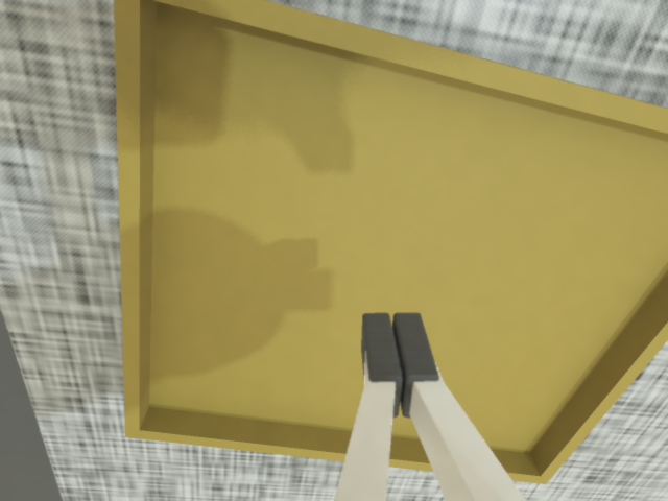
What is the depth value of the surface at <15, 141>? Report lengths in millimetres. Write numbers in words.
One hundred forty-six millimetres

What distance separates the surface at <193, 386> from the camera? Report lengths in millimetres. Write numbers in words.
Two hundred six millimetres

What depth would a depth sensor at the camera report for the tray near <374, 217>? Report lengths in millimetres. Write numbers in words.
One hundred sixty-two millimetres

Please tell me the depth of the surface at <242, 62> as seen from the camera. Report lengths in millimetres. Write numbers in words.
One hundred thirty-two millimetres

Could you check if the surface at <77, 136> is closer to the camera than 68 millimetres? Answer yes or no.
No

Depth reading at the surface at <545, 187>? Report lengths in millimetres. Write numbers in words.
One hundred fifty-eight millimetres

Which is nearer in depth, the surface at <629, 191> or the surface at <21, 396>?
The surface at <629, 191>

